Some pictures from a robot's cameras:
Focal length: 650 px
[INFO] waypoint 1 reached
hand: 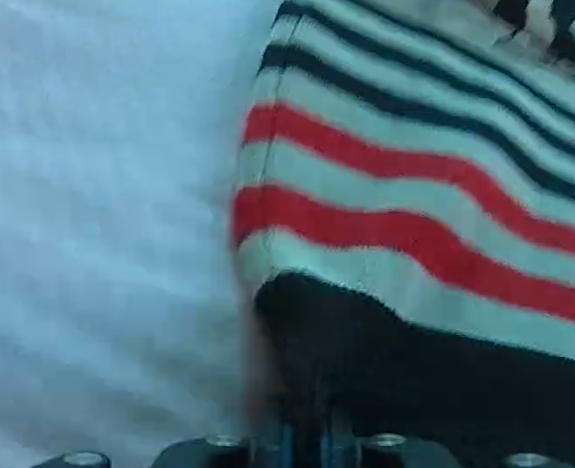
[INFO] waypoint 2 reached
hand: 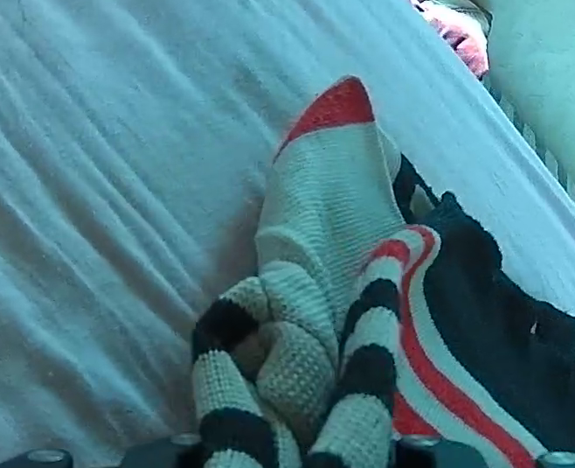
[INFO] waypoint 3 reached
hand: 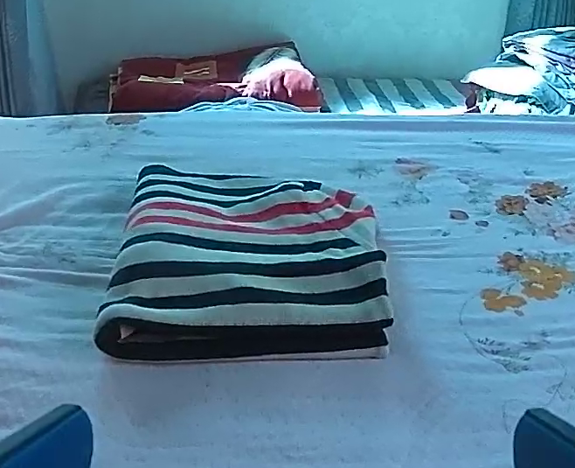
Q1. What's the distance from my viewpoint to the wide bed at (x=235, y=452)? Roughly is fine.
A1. 0.39 m

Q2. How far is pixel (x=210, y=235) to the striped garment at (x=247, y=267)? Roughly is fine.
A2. 0.06 m

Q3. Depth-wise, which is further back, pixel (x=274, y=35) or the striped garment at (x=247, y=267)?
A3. Pixel (x=274, y=35)

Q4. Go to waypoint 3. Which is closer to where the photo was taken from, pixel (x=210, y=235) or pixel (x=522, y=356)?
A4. Pixel (x=522, y=356)

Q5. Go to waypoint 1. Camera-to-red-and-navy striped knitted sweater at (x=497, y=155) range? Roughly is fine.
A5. 0.24 m

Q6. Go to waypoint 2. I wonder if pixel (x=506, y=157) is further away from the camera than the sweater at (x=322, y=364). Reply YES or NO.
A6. YES

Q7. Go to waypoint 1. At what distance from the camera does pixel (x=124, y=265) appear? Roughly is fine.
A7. 0.17 m

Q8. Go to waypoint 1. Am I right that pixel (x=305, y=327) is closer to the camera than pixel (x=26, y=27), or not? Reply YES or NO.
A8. YES

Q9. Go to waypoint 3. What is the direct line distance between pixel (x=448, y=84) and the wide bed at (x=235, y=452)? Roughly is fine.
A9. 2.01 m

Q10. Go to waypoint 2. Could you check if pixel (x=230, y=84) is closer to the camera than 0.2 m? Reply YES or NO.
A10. NO

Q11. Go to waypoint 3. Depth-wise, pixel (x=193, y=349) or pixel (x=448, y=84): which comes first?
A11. Pixel (x=193, y=349)

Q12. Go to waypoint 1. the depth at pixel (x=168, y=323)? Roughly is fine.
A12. 0.16 m

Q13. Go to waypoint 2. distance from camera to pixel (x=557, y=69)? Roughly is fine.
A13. 1.76 m

